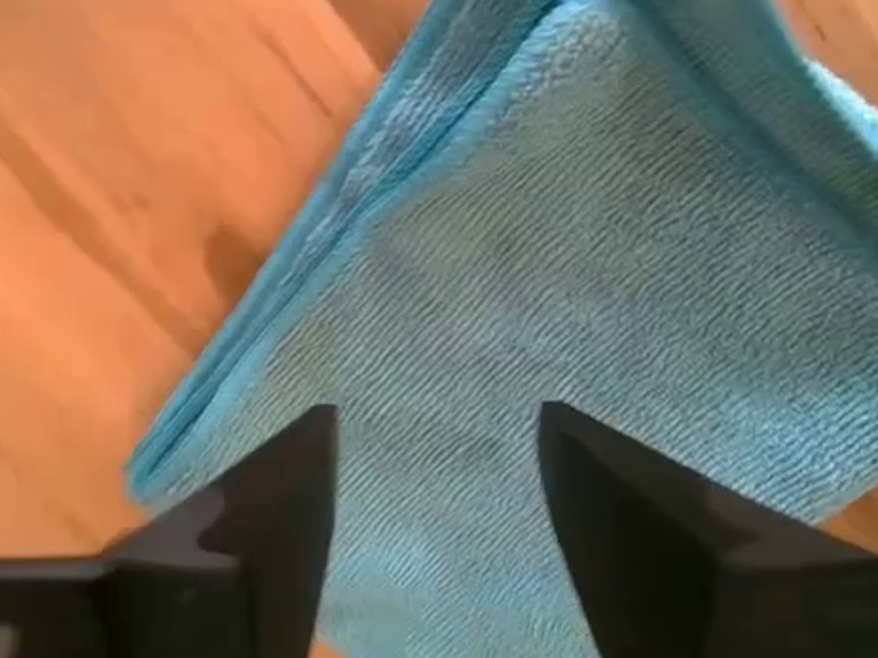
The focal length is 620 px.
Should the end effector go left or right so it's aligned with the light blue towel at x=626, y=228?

Right.

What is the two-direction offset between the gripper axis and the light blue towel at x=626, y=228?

52mm to the right, then 24mm up.

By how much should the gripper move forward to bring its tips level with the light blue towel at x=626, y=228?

58mm.

